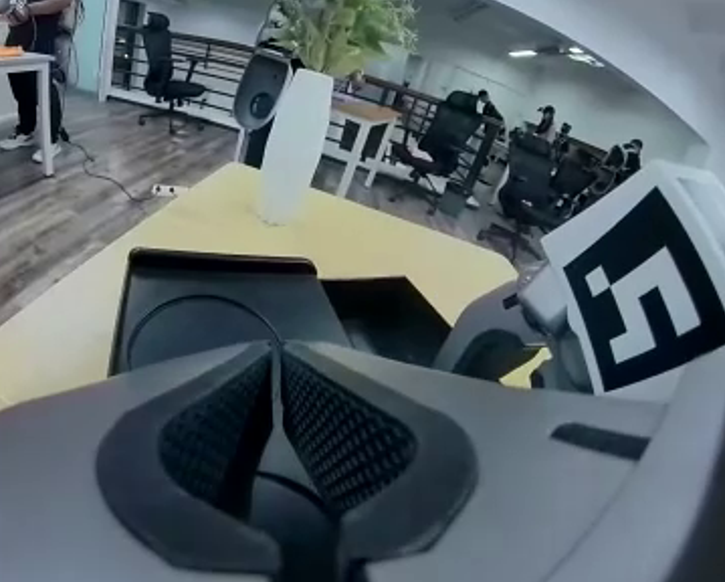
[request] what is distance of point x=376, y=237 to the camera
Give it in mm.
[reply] ~500 mm
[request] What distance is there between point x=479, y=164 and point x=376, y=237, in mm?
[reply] ~3519 mm
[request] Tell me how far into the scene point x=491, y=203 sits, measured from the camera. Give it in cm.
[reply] ~406.1 cm
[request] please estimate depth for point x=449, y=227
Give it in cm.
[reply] ~282.5 cm
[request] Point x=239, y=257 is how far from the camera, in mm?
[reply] ~196 mm
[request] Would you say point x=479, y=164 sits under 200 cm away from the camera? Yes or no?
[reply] no
